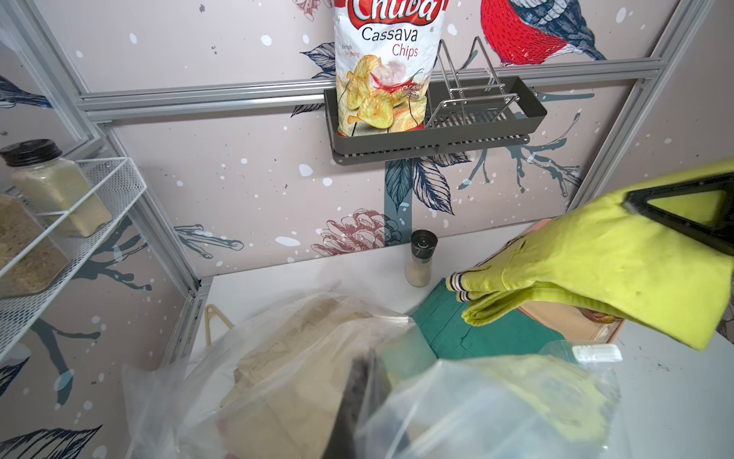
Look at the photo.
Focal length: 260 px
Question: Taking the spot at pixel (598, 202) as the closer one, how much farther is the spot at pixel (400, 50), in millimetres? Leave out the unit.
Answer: 100

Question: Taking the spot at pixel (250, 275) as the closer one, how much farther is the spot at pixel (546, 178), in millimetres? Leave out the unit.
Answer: 122

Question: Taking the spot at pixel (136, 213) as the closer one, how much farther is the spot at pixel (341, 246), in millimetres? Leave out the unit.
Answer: 232

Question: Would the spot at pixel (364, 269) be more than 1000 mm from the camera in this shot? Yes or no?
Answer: No

